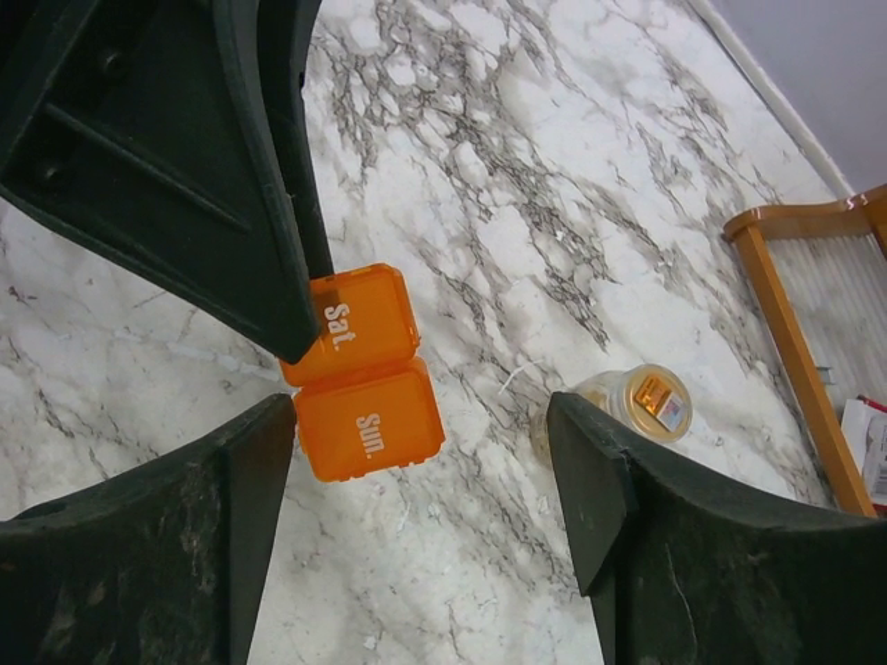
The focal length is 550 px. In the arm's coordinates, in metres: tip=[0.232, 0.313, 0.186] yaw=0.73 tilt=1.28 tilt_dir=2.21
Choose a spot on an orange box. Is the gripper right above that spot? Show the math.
Orange box: at (380, 423)
Going straight down, the gripper lands at: (416, 406)
Offset right in the picture ≈ -0.009 m
Offset up in the picture ≈ -0.004 m
Picture right, in the arm's axes = (cos(yaw), sin(yaw)) = (cos(0.73), sin(0.73)) = (0.745, 0.667)
Picture up, in the arm's axes = (-sin(yaw), cos(yaw)) = (-0.667, 0.745)
Move = offset right × picture right + offset up × picture up = -0.009 × (0.745, 0.667) + (-0.004) × (-0.667, 0.745) = (-0.004, -0.009) m
New position = tip + move = (0.232, 0.313) + (-0.004, -0.009) = (0.228, 0.304) m
Length of the move = √((-0.004)² + (-0.009)²) = 0.010 m
Lined up (within 0.02 m)? 0.010 < 0.02, so yes
